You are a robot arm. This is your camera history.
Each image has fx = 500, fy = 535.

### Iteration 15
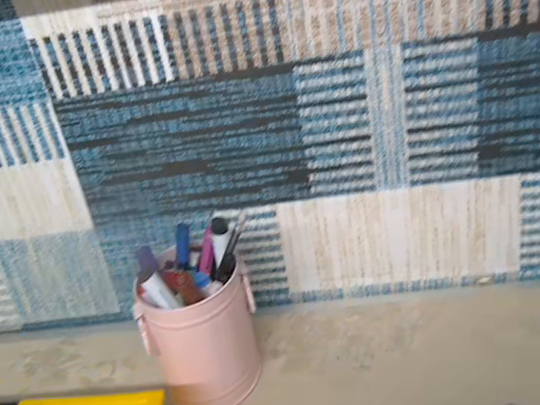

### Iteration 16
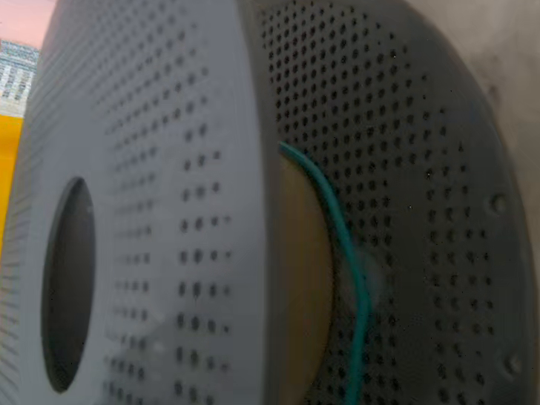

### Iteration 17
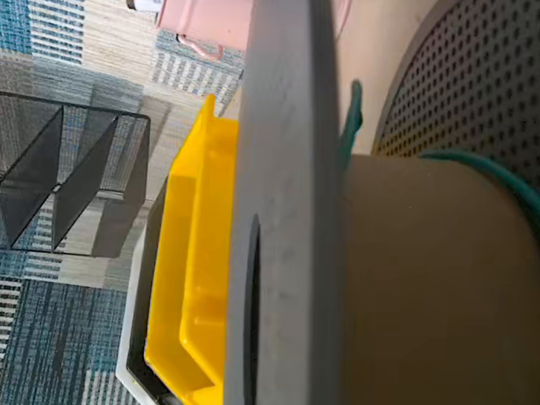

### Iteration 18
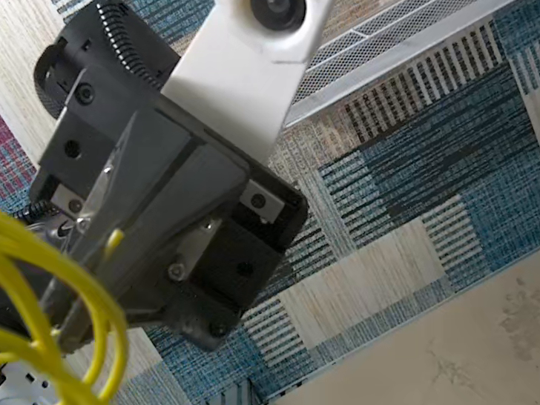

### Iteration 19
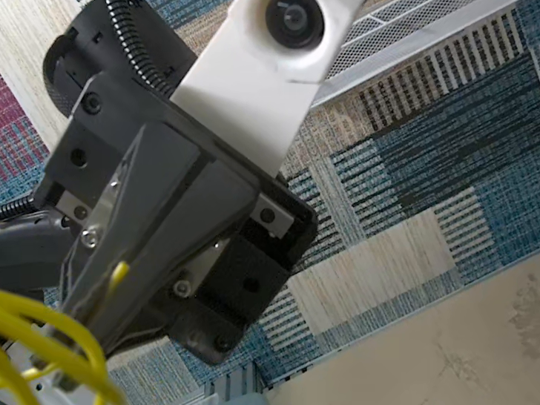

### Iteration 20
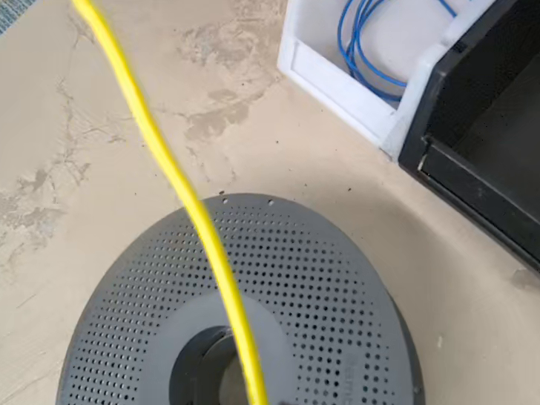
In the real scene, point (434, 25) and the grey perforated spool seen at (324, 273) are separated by 21.1cm, point to point.
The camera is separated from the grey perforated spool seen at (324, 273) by 26.7cm.
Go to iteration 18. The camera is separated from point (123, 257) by 14.3cm.
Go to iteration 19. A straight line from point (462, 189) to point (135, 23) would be 63.7cm long.
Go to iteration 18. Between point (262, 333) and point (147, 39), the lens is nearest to point (147, 39).
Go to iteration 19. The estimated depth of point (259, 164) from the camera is 18.8cm.
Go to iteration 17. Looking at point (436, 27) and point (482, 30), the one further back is point (436, 27).
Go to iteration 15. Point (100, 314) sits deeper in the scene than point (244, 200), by 8.4cm.
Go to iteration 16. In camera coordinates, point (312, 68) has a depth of 16.0cm.
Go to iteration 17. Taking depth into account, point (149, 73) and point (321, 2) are 62.8cm apart.
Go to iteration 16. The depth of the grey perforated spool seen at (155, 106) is 9.7cm.
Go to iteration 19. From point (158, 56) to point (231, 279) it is 12.6cm.
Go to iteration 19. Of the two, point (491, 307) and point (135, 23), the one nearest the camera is point (135, 23).
